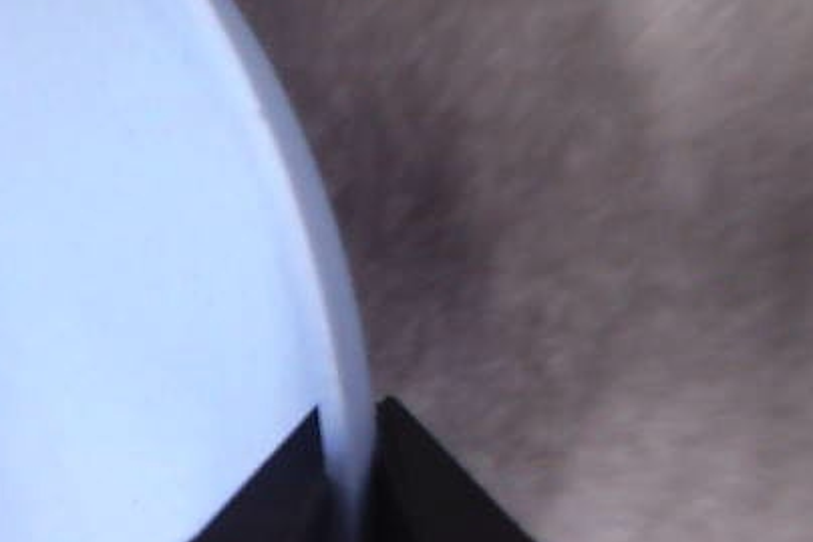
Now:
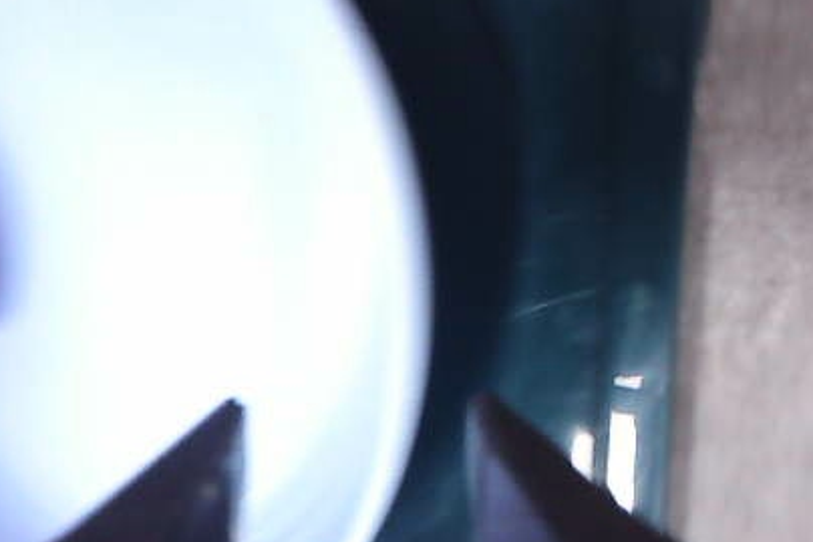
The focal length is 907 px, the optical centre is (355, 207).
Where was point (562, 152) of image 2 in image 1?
out of view
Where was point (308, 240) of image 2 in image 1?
out of view
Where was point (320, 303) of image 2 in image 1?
out of view
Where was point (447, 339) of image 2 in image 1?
out of view
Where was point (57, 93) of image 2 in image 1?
out of view
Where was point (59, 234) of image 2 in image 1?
out of view
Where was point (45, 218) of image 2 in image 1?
out of view
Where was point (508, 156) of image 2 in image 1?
out of view
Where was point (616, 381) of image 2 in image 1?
out of view
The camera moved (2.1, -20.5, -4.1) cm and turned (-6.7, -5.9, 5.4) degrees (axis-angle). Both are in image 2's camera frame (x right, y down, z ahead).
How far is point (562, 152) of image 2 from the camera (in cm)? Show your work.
In image 1: out of view, so can't triangulate
Estimated depth: about 17.0 cm
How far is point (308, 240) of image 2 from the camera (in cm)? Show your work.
In image 1: out of view, so can't triangulate
Estimated depth: about 19.1 cm
